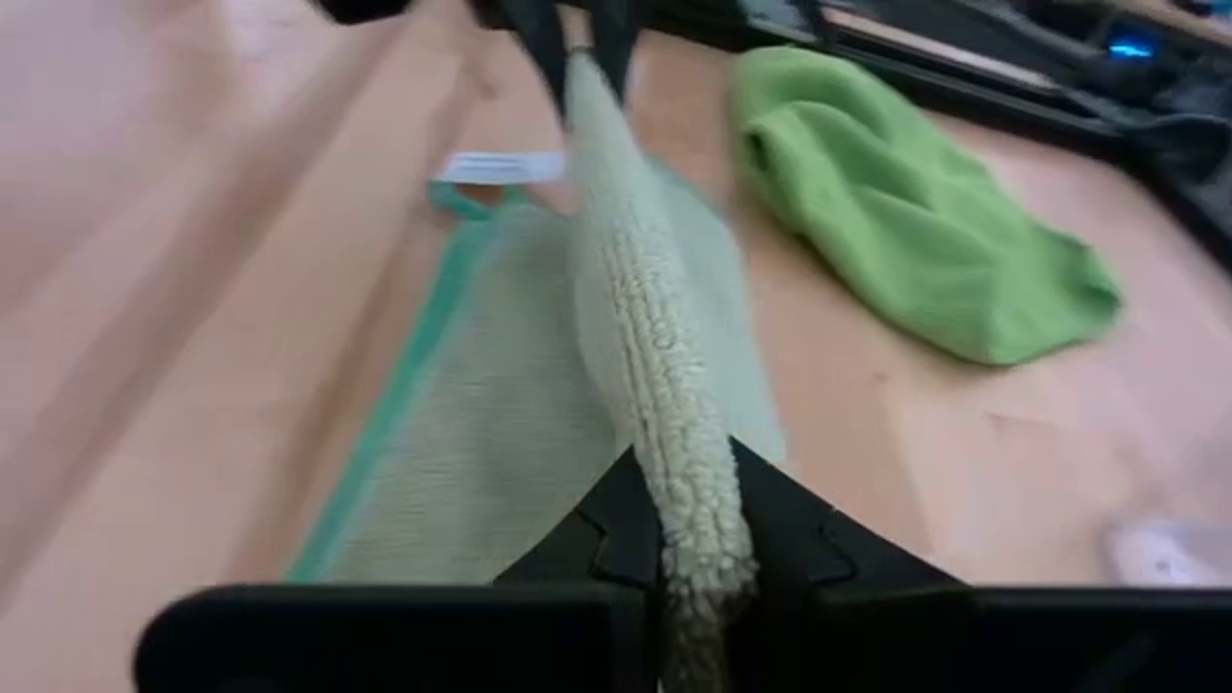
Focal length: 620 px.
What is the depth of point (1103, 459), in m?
0.251
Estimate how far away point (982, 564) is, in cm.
19.9
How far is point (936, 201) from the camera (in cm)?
30.6
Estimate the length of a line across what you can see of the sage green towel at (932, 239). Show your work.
Real span: about 21.3 cm
Edges: (733, 78), (1064, 346)
Span in the image = sqrt((1064 - 733)^2 + (346 - 78)^2) = 426 px
